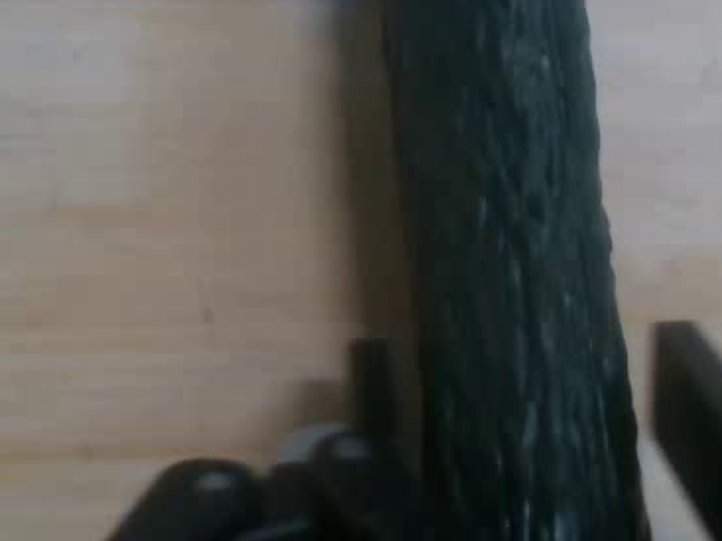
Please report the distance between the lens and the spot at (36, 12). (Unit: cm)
22.9
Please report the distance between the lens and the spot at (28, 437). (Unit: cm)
20.3
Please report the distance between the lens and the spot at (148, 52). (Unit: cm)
22.9
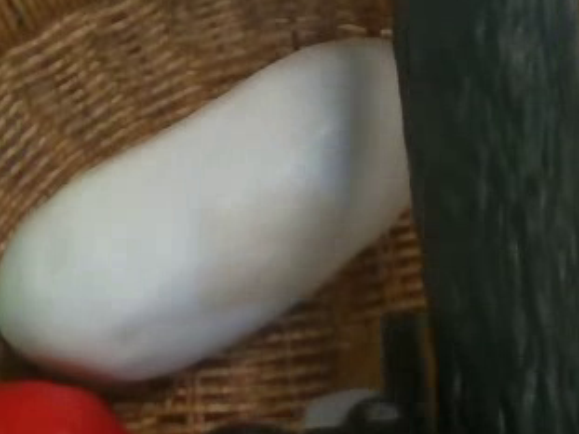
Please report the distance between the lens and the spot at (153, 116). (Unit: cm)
31.4
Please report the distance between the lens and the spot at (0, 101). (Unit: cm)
30.3
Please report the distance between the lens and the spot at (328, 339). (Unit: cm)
30.2
